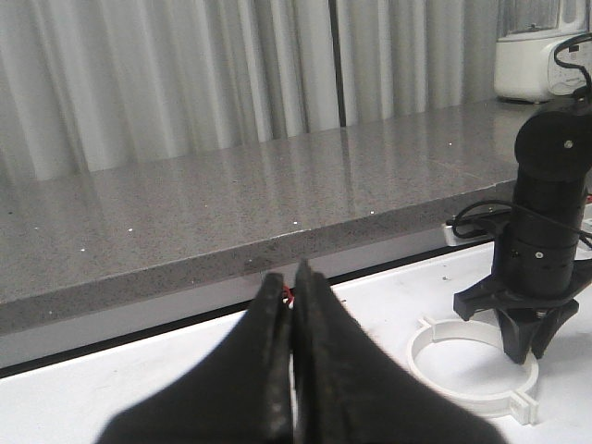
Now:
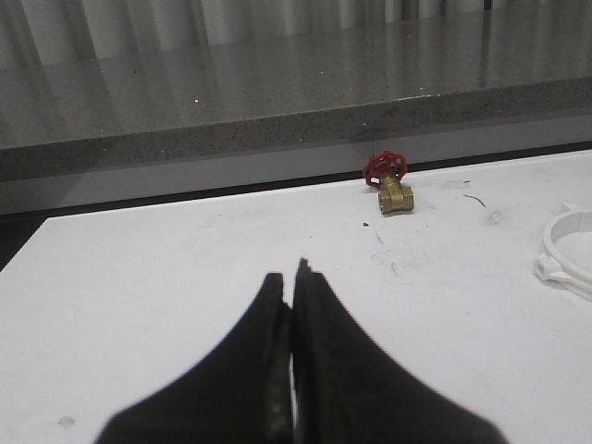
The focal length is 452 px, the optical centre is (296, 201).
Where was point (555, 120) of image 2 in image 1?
[405, 238]
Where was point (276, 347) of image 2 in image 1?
on the gripper
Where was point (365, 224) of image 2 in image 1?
hidden
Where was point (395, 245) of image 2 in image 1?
hidden
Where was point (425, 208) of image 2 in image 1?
hidden
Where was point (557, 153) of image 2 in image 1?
[411, 263]
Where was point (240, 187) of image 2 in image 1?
[135, 333]
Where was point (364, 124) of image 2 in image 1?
[250, 260]
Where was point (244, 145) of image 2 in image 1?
[137, 294]
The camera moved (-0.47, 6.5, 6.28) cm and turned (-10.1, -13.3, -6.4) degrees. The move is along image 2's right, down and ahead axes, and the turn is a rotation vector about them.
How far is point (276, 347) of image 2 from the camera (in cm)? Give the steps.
Match in image 1: it moves with the camera, so can't triangulate
Depth by eye ≈ 8.7 cm
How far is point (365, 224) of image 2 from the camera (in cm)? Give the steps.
Match in image 1: hidden, so can't triangulate
Depth by eye ≈ 48.0 cm
